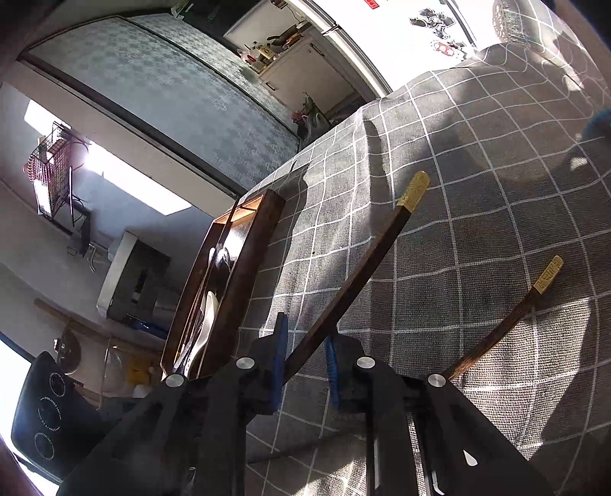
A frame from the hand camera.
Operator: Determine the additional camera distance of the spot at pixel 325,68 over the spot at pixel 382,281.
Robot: 127.9 centimetres more distance.
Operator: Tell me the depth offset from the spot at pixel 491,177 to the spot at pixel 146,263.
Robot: Something like 74.0 centimetres.
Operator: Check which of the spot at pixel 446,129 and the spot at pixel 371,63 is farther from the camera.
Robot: The spot at pixel 371,63, I'd say.
